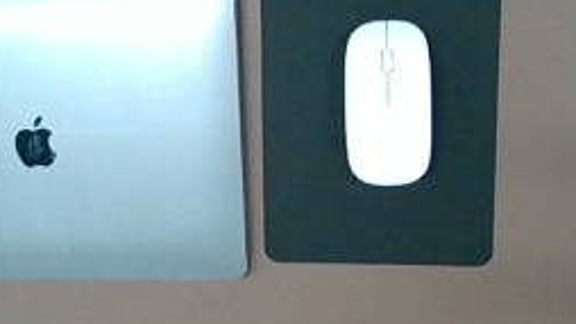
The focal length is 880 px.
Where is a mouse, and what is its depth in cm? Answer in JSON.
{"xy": [388, 57], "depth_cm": 58.9}
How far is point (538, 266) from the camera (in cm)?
62.8
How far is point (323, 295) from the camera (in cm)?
64.6
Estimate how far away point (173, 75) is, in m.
0.61
